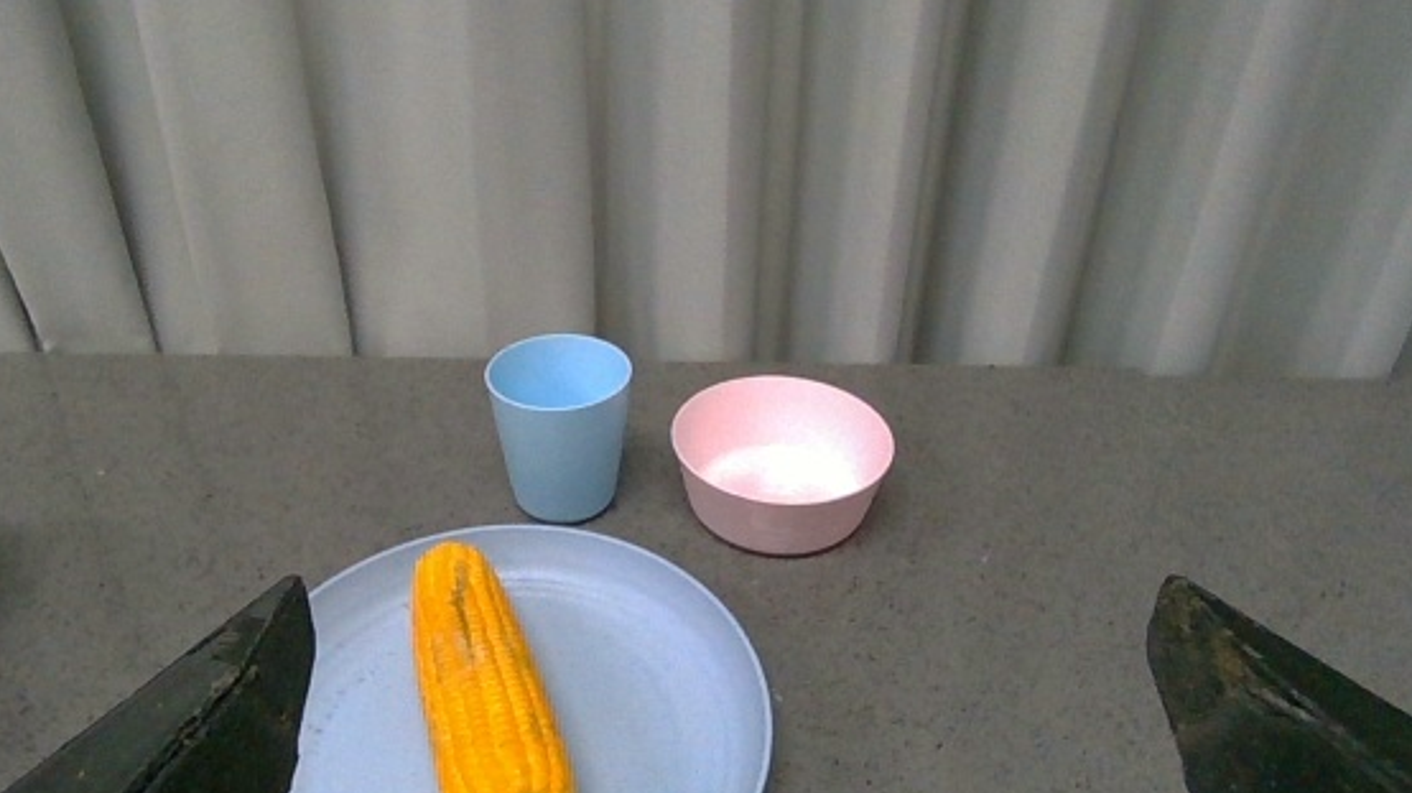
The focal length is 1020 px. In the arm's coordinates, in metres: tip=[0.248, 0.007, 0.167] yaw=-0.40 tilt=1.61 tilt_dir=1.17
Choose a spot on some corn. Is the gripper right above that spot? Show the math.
Corn: at (505, 776)
Where the gripper would land: below the picture
Error right in the picture ≈ -0.059 m
Error up in the picture ≈ 0.172 m
Picture right, in the arm's axes = (cos(yaw), sin(yaw)) = (cos(-0.40), sin(-0.40)) = (0.921, -0.389)
Picture up, in the arm's axes = (-sin(yaw), cos(yaw)) = (0.389, 0.921)
Move = error right * picture right + error up * picture up = -0.059 * (0.921, -0.389) + 0.172 * (0.389, 0.921) = (0.013, 0.181) m
Goal = tip + move = (0.248, 0.007) + (0.013, 0.181) = (0.261, 0.188) m
Length of the move = sqrt(0.013^2 + 0.181^2) = 0.181 m
Lined up (within 0.02 m)? 0.181 >= 0.02, so no
